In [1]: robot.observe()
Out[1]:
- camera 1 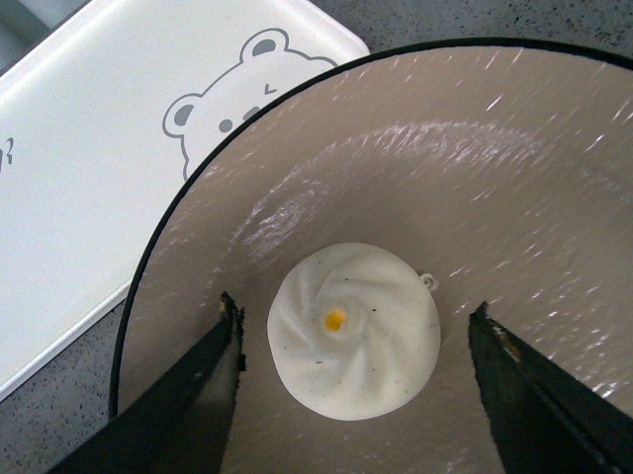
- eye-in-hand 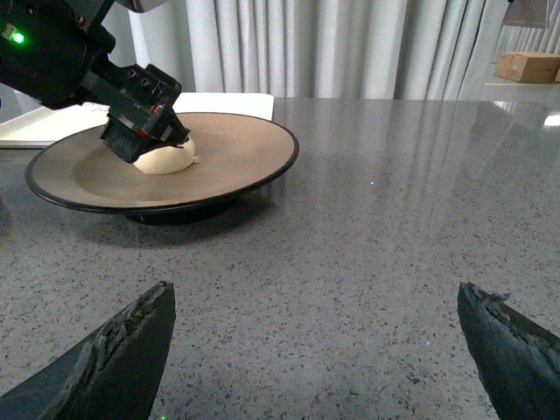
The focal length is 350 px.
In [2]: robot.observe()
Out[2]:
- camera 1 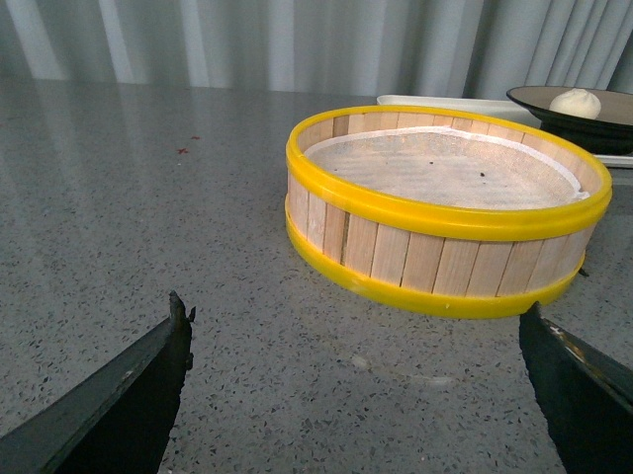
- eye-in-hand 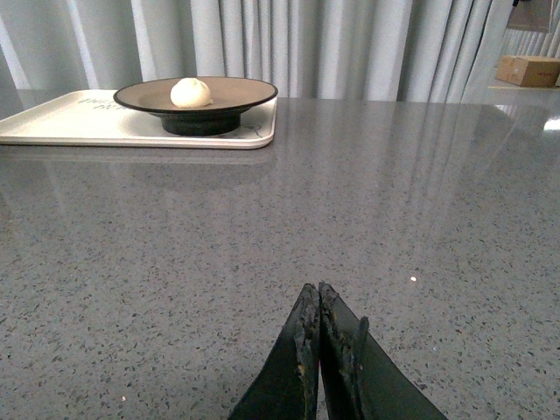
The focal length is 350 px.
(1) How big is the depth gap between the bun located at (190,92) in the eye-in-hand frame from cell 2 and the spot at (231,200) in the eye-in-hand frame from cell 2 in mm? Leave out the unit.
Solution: 153
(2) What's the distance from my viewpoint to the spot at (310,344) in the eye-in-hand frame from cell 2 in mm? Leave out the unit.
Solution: 73
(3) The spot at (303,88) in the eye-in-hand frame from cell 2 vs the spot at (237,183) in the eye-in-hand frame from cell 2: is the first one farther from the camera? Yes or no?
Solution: Yes
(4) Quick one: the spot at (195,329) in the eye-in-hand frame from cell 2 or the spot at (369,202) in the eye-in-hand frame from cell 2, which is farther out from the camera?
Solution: spot at (369,202) in the eye-in-hand frame from cell 2
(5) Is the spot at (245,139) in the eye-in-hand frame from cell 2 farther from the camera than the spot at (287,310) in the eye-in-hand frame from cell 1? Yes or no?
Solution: Yes
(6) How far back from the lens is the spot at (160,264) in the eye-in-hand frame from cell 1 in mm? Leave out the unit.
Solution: 244
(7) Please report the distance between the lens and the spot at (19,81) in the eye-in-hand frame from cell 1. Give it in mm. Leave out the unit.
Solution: 212
